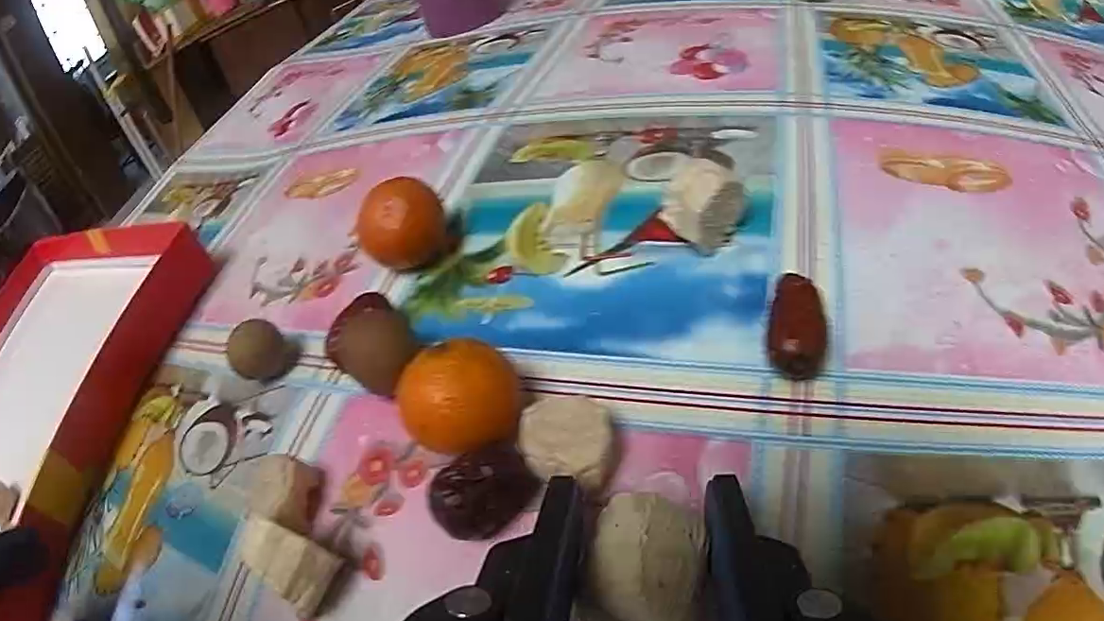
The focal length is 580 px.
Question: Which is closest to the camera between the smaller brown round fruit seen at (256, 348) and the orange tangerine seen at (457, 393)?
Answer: orange tangerine

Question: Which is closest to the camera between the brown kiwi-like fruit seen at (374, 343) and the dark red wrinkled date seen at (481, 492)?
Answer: dark red wrinkled date

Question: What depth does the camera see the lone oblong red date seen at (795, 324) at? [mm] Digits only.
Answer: 143

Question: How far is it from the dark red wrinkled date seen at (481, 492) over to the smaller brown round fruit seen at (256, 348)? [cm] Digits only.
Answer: 11

